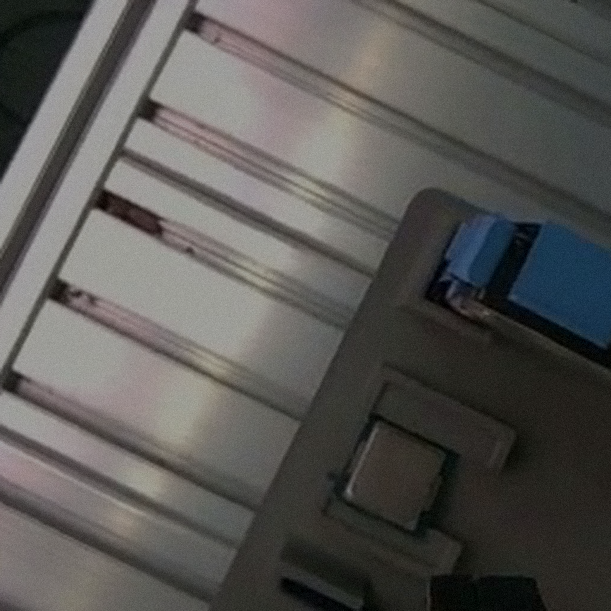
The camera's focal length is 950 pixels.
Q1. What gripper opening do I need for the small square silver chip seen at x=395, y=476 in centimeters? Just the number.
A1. 3.3

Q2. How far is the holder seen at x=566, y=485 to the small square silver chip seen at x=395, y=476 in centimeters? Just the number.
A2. 6.7

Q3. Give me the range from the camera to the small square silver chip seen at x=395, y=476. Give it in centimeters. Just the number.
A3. 35.8

